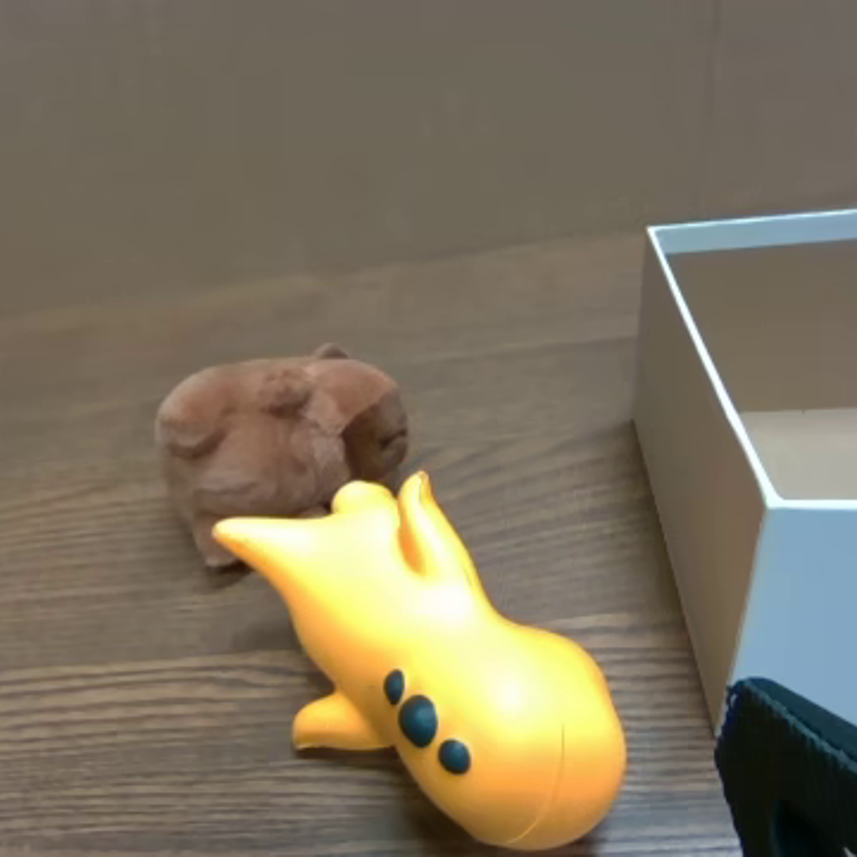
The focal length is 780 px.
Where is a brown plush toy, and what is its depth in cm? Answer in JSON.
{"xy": [284, 427], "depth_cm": 32.7}
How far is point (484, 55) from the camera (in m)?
0.52
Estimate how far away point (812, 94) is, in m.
0.53
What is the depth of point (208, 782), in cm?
26.4
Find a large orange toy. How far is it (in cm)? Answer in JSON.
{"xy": [474, 691], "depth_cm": 20.4}
